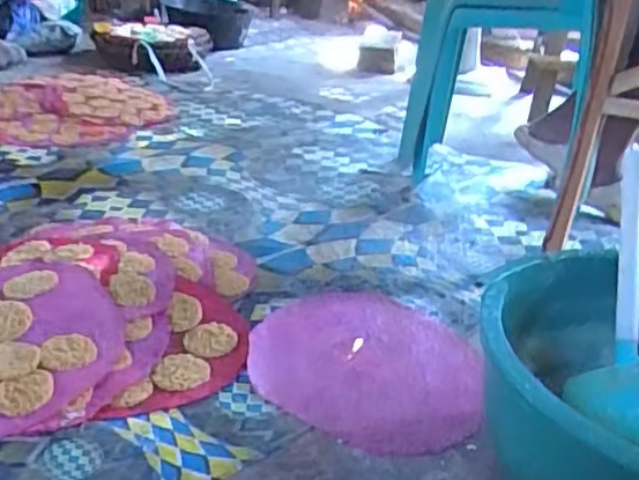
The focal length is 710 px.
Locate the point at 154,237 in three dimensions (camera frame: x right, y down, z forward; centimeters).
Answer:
(-28.9, -0.4, 124.1)

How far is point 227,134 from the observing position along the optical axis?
1977mm

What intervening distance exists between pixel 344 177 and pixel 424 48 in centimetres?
34.4

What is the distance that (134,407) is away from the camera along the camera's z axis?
0.882 m

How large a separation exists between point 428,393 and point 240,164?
0.943m

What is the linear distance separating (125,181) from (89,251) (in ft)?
1.538

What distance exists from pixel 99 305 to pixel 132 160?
2.425 ft

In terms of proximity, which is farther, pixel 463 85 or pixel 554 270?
pixel 463 85

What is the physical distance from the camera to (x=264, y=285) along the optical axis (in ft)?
3.864

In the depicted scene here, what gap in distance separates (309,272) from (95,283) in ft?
1.194

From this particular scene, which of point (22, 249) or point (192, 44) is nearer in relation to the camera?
point (22, 249)

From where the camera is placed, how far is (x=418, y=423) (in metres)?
0.869

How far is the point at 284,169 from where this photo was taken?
169.5 cm

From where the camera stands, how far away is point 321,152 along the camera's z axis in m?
1.854

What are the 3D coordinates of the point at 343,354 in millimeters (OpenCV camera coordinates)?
(35, 164, 1010)

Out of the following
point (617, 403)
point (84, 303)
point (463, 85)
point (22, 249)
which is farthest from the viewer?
point (463, 85)

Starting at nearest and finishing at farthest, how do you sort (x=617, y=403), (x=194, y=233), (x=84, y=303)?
(x=617, y=403) < (x=84, y=303) < (x=194, y=233)

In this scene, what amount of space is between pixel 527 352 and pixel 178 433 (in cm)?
44.4

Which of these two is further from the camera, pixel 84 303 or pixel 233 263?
pixel 233 263

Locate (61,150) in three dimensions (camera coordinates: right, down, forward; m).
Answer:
(-0.625, -0.216, 1.725)

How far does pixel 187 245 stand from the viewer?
1.238 m

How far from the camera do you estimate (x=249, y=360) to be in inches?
38.66

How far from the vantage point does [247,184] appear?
1617 millimetres
